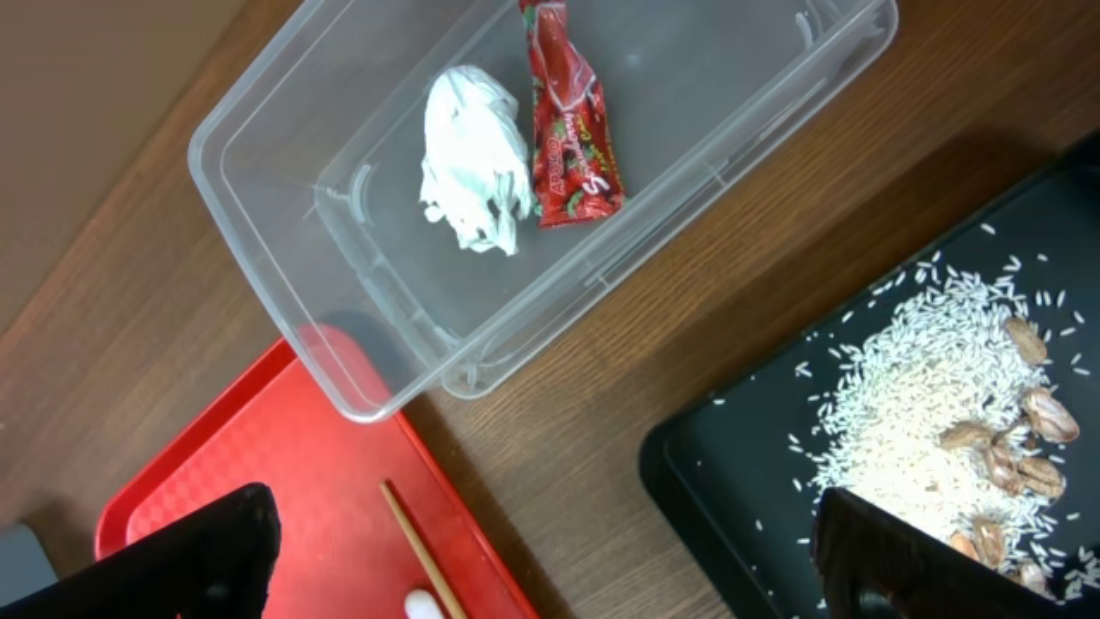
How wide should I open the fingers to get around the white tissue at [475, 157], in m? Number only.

0.060

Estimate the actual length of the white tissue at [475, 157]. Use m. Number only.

0.102

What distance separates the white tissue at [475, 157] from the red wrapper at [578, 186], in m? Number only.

0.062

